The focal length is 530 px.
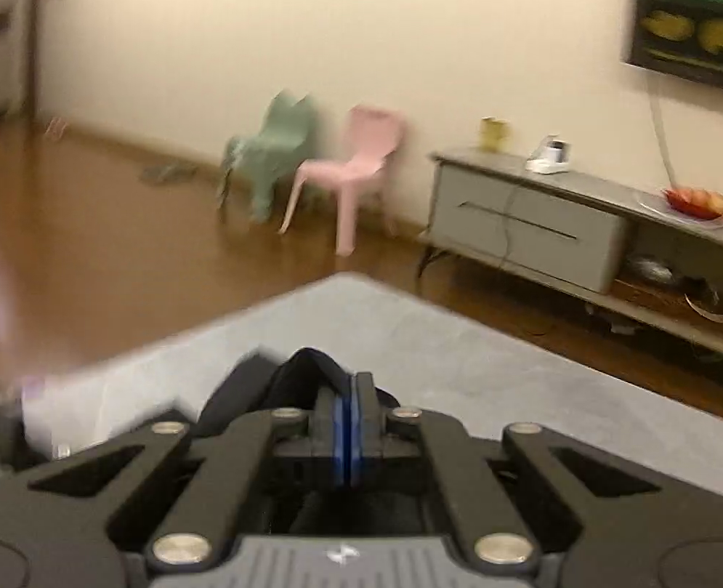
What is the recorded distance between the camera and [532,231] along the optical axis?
5.222 feet

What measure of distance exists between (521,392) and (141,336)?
1175mm

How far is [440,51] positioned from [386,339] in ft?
5.677

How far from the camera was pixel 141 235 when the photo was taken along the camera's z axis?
203.2cm

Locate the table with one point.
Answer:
[594,411]

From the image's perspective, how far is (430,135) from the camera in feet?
6.903

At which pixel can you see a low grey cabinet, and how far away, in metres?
[529,222], 1.592 metres

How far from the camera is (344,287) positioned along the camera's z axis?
0.693 meters

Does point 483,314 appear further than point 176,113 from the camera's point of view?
No

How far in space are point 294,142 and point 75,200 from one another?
1127mm

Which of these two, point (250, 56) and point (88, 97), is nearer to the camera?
point (250, 56)

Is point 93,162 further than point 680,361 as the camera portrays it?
Yes

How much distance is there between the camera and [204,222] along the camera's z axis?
223.7cm

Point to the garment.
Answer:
[297,369]

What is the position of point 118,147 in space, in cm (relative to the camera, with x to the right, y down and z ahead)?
(-168.5, -100.6, 338.9)

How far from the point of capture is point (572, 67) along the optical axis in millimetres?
1677

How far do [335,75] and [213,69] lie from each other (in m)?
0.874

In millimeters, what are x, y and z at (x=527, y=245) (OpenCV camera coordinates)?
(513, -146, 1614)

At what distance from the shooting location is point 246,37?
2.547 meters

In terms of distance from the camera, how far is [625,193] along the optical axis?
1.579m
